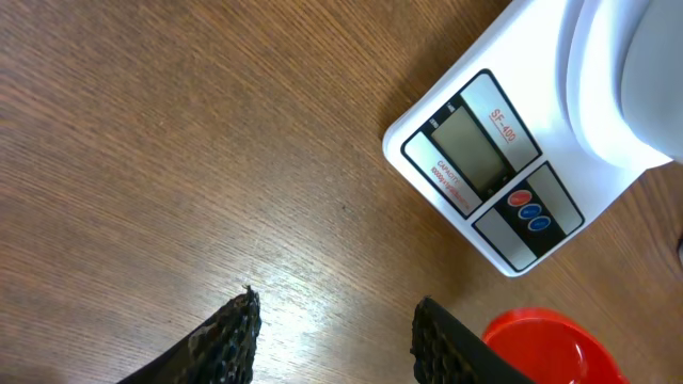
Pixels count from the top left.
To get the scale located at x=515, y=147 out of the picture by the shortest sideways route, do I slide it left or right?
Answer: Right.
Would tapping the display located at x=459, y=137 from the left move it closer to the middle of the image?
Answer: No.
